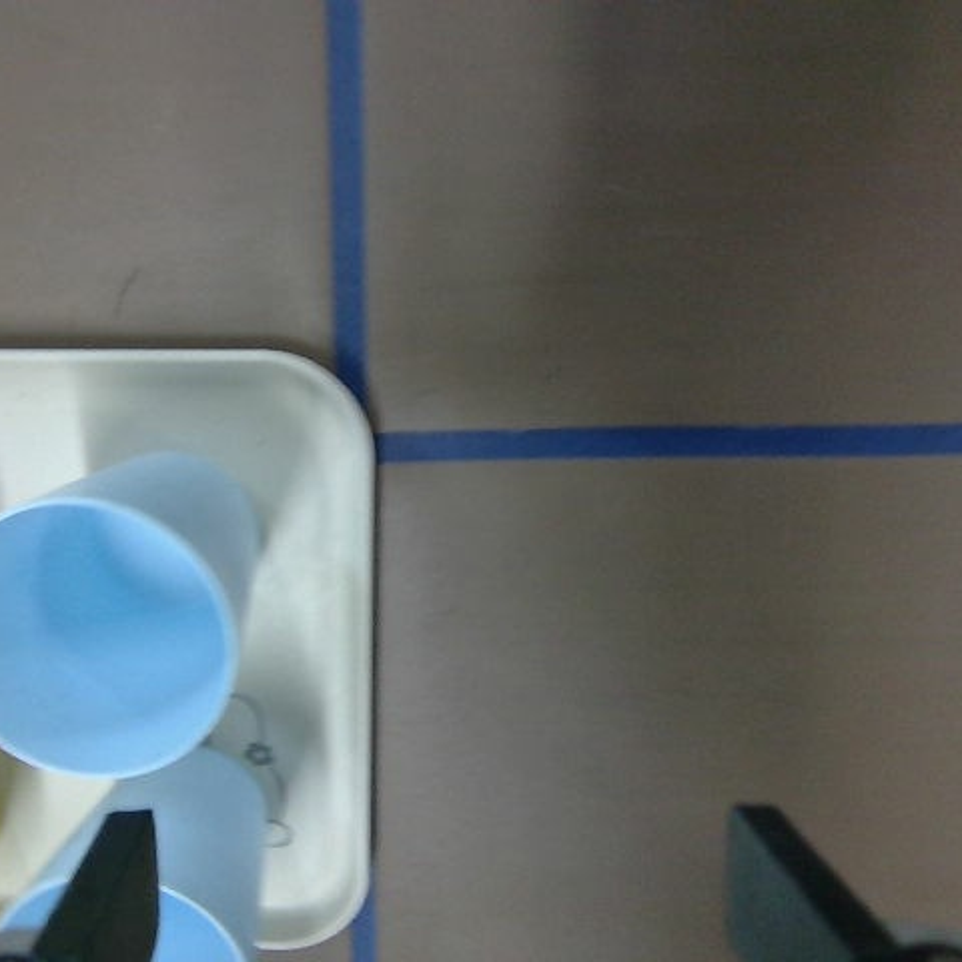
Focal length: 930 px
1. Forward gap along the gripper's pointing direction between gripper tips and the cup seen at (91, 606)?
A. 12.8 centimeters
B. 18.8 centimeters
A.
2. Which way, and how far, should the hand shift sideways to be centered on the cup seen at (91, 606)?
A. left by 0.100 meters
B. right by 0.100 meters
A.
